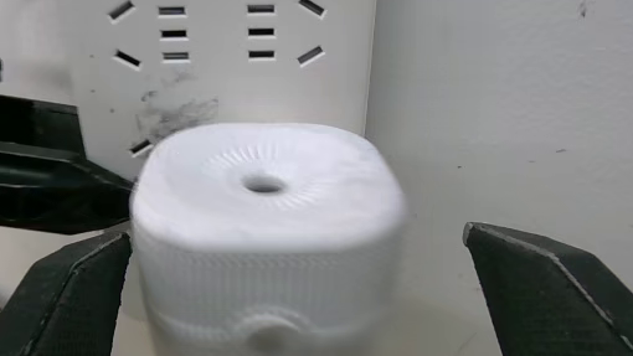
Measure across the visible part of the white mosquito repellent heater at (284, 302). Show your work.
Real size ≈ 5.0 cm
Opposite edges: (143, 302), (389, 302)
Apparent size = 389 − 143 = 246 px
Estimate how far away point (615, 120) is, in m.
0.146
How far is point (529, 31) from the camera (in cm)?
14.8
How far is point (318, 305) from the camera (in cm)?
8.9
